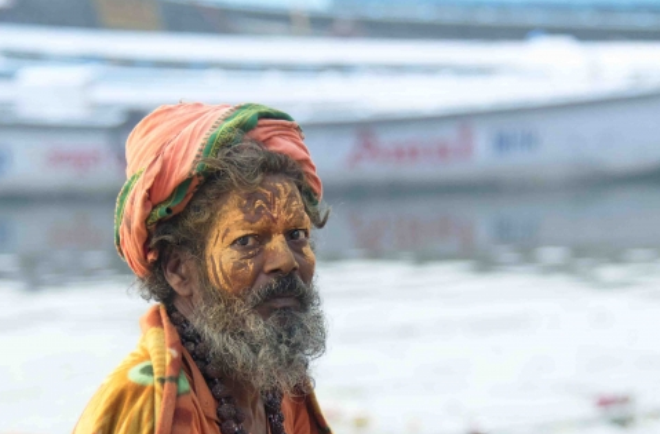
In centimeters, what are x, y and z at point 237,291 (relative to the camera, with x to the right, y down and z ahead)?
(-13, 11, 183)

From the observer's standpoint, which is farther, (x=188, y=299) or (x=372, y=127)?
(x=372, y=127)

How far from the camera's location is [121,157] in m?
14.4

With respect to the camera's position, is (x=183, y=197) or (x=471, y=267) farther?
(x=471, y=267)

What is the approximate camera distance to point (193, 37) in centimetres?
1951

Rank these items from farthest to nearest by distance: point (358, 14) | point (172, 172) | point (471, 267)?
point (358, 14) → point (471, 267) → point (172, 172)

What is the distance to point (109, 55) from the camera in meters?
18.3

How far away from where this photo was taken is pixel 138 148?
186 centimetres

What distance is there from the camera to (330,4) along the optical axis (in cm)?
2052

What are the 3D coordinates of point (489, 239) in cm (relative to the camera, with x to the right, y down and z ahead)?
(147, 20, 1180)

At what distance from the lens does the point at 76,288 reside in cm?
1005

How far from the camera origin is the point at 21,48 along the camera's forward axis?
18.5 meters

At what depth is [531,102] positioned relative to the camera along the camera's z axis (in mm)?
14241

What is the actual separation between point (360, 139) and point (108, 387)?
1251cm

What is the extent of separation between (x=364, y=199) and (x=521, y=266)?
403cm

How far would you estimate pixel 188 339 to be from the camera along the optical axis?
6.12 feet

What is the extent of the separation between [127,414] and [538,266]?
897 cm

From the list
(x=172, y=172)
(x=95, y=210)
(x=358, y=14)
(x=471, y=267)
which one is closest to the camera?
(x=172, y=172)

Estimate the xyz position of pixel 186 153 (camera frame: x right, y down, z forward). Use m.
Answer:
(-0.20, -0.09, 1.77)

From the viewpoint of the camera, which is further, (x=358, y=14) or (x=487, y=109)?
(x=358, y=14)

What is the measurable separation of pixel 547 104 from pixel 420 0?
636cm

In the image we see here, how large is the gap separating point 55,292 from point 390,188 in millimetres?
5279

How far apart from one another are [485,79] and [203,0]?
7101 millimetres
